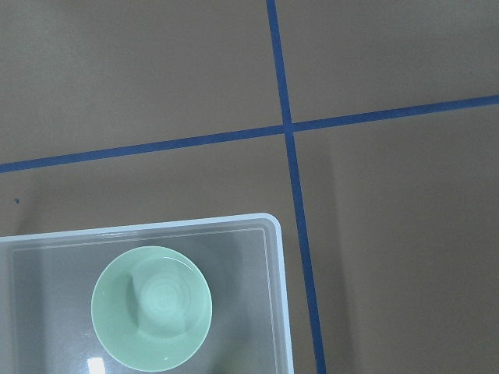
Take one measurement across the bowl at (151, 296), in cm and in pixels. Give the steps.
Actual size ≈ 12.1 cm
Opposite edges: (91, 308), (211, 308)
Size in the image = 211 - 91 = 120 px
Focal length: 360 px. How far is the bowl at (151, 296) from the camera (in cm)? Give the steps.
Distance = focal length · actual size / size in the image = 360 · 12.1 / 120 = 36.3 cm
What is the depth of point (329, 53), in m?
0.40
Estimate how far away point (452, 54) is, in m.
0.40
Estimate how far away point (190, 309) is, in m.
0.39
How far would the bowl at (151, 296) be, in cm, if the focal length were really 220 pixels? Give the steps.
Distance = focal length · actual size / size in the image = 220 · 12.1 / 120 = 22.2 cm
